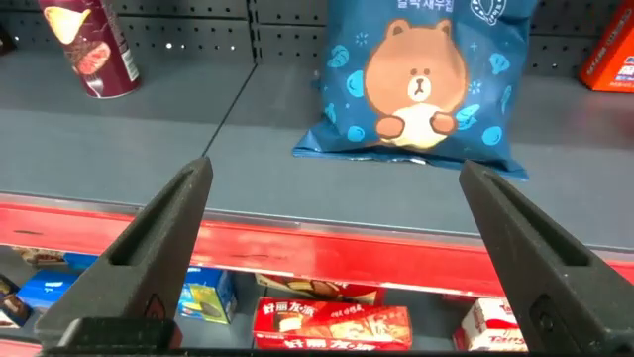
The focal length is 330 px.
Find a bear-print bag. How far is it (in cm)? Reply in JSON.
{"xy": [426, 56], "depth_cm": 25.5}
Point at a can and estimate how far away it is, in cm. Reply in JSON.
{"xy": [82, 20], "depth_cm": 34.0}
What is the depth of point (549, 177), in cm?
30.7
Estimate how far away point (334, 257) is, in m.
0.266
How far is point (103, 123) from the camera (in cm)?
35.9
